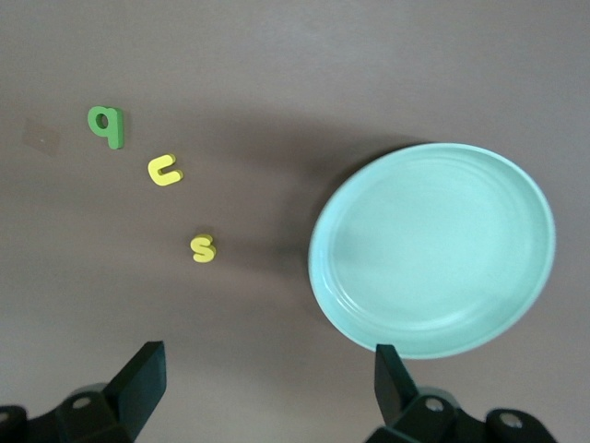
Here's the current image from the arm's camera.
(1) In a straight line, how far is the blue plate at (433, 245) from the fingertips?
Solution: Around 8.0 inches to the blue plate.
